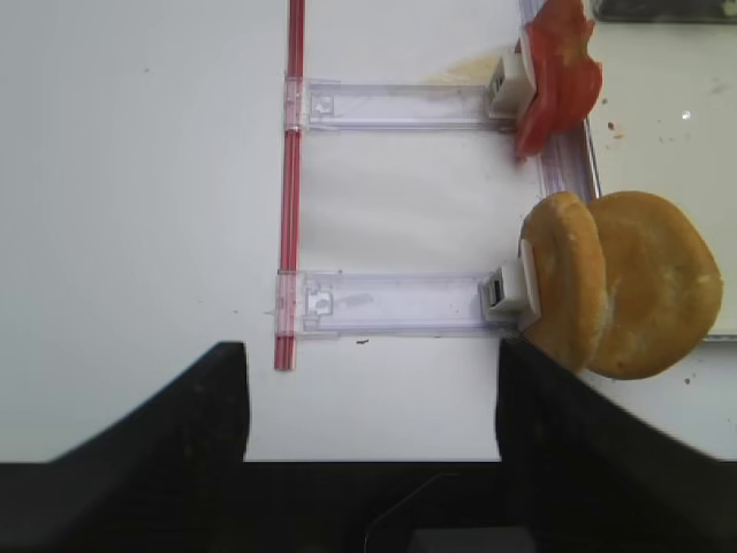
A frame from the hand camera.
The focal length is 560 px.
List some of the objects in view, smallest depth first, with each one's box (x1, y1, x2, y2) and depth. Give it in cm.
- round tan cracker: [522, 192, 607, 372]; 25.6 cm
- round tan cracker: [588, 191, 723, 379]; 26.0 cm
- clear plastic strip: [276, 272, 517, 338]; 32.7 cm
- red tomato piece: [516, 0, 602, 158]; 33.0 cm
- clear plastic strip: [286, 78, 515, 131]; 37.5 cm

